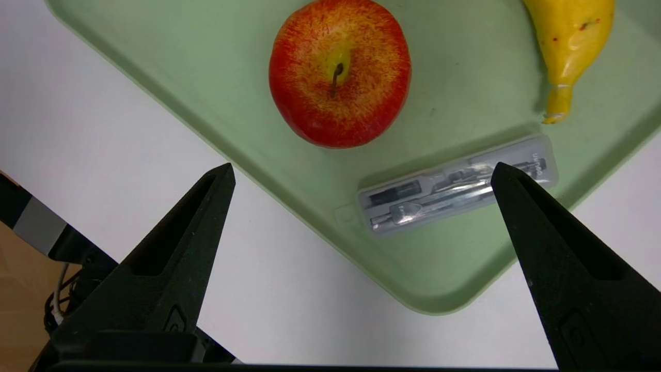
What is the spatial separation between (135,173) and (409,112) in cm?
21.5

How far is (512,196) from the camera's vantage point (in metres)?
0.10

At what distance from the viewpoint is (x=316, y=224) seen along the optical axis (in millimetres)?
250

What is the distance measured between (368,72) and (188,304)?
0.414 ft

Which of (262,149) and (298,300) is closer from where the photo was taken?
(262,149)

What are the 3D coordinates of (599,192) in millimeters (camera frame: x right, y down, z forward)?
(178, 3, 222)

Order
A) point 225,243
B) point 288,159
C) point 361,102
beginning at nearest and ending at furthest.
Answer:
1. point 361,102
2. point 288,159
3. point 225,243

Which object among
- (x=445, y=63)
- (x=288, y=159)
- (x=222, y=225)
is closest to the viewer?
(x=222, y=225)

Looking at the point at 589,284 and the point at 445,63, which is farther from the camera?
the point at 445,63

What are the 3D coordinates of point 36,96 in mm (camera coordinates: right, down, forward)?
(-234, -72, 261)

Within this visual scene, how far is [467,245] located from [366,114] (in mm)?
133

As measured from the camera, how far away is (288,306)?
26.8 centimetres

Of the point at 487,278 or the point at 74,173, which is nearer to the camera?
the point at 487,278

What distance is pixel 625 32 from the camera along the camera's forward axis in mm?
201

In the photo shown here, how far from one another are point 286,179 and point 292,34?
11.0 centimetres

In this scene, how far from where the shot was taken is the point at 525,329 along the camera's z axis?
24.7 cm

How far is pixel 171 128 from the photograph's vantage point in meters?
0.25

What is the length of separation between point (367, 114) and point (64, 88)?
0.25 metres

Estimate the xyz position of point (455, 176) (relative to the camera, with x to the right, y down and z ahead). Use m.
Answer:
(0.080, -0.008, 0.218)

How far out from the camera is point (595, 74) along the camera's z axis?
0.21m

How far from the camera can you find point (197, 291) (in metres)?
0.09

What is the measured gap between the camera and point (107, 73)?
0.25 m

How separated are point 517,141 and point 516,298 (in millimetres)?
116
